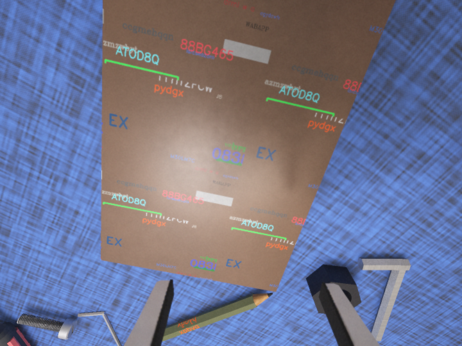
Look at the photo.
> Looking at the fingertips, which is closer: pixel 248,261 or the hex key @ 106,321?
pixel 248,261
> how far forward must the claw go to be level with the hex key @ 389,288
0.058 m
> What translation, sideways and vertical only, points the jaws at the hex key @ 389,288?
right by 0.115 m and down by 0.066 m
